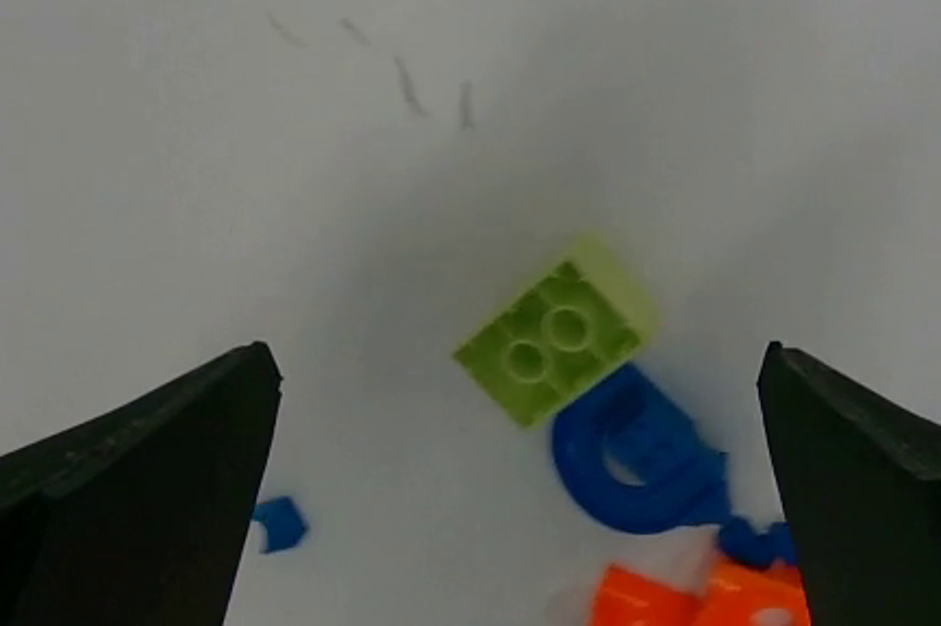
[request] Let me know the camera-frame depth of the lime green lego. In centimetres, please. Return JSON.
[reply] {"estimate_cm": 22.1}
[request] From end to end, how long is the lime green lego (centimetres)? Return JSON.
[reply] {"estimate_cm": 5.0}
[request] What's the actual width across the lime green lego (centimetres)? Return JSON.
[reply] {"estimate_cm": 3.0}
